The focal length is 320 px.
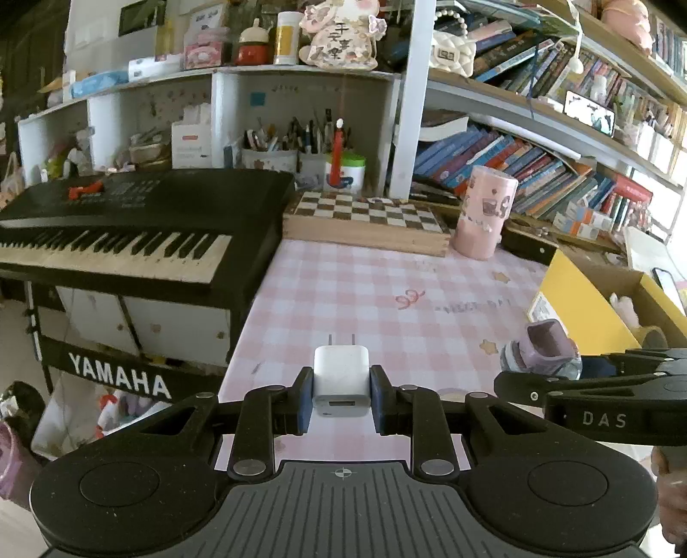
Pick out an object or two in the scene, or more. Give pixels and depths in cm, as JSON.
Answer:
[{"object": "white charger", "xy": [341, 378], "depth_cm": 13.5}]

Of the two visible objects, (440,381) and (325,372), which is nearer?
(325,372)

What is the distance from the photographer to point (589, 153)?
27.24 inches

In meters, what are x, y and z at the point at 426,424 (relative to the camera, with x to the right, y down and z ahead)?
(0.021, 0.034, 0.078)

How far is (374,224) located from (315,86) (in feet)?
1.719

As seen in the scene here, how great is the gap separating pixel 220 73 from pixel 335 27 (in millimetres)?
277

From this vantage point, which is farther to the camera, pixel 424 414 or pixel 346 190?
pixel 346 190

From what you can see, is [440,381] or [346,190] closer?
[440,381]

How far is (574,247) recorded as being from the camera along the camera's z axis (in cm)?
68.8

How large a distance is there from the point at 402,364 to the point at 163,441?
0.296 meters

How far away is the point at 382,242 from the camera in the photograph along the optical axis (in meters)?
0.534

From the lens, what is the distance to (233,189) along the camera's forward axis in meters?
0.568

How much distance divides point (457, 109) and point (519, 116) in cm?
17.2

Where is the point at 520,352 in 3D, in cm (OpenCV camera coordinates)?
(11.0, 3.6, 17.8)

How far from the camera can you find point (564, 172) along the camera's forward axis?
0.647 metres

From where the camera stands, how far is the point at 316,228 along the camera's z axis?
1.722 ft

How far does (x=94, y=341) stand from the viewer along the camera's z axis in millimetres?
997

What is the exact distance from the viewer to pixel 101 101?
554mm
